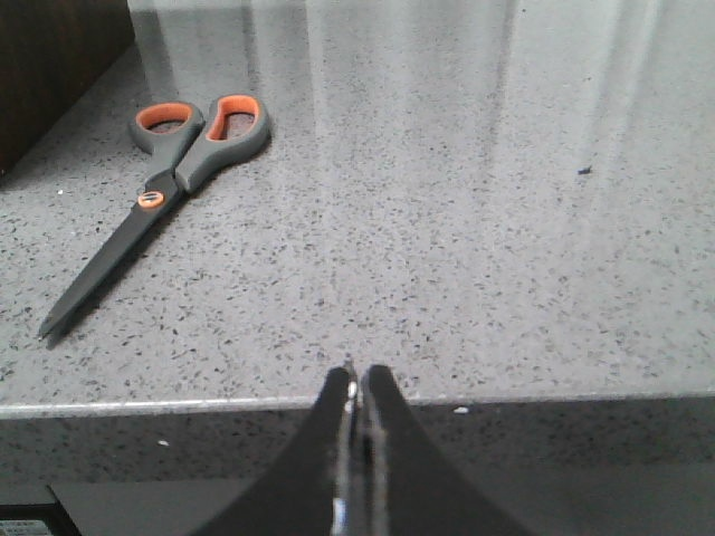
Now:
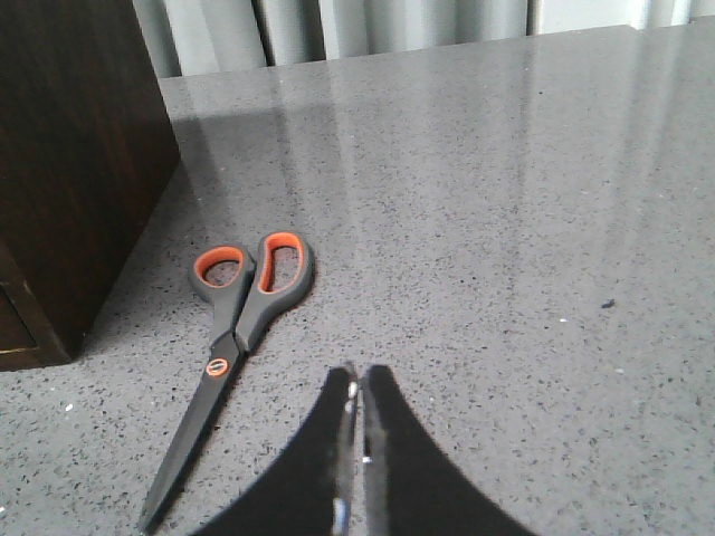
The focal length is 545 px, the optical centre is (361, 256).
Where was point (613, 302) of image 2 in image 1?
[591, 169]
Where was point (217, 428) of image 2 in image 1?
[145, 256]
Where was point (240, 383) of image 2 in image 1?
[177, 220]
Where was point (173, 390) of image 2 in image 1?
[99, 223]
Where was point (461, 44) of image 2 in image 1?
out of view
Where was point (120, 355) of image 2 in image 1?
[41, 192]
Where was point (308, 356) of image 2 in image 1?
[257, 202]
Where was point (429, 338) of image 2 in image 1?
[392, 192]
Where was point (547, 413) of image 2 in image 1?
[515, 255]
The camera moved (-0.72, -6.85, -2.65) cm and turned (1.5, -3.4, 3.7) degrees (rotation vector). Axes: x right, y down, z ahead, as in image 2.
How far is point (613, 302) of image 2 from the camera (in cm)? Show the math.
In image 1: (591, 169)
Lens distortion: small
Without the rotation = (591, 169) rotated by (-1.5, 3.4, -3.7) degrees = (623, 165)
Disparity in y = 165 − 302 = -137 px
Pixels from centre = 165 − 256 = -91 px
Depth = (focal length × move down − pixels from centre × move ahead) / disparity = (545 × (-6.85) − (-91) × (-2.65)) / (-137) = (-3733.25 − 241.15) / (-137) = -3974.4 / (-137) = 29.0 cm
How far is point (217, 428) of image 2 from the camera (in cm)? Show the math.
In image 1: (145, 256)
Lens distortion: small
Without the rotation = (145, 256) rotated by (-1.5, 3.4, -3.7) degrees = (182, 283)
Disparity in y = 283 − 428 = -145 px
Pixels from centre = 283 − 256 = 27 px
Depth = (focal length × move down − pixels from centre × move ahead) / disparity = (545 × (-6.85) − 27 × (-2.65)) / (-145) = (-3733.25 − (-71.55)) / (-145) = -3661.7 / (-145) = 25.3 cm
